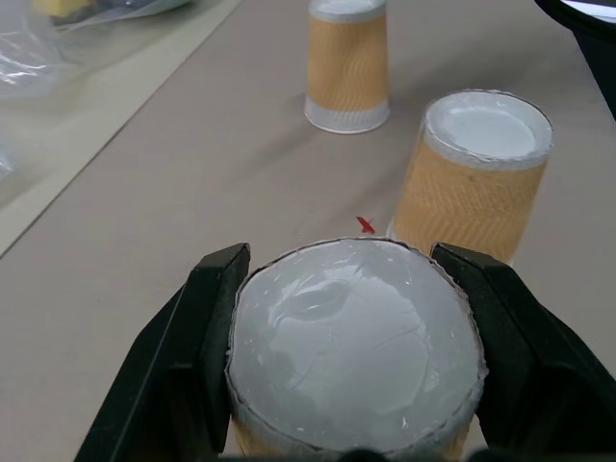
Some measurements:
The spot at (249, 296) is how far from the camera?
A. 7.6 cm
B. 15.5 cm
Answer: A
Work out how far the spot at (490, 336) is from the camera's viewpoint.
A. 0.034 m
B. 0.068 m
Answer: B
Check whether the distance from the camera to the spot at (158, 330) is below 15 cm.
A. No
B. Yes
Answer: B
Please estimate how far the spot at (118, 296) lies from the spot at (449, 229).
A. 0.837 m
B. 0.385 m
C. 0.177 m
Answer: C
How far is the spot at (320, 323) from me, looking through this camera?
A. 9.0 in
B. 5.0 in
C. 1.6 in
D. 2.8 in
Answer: D
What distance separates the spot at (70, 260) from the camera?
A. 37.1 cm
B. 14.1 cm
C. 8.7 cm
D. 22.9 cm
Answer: D
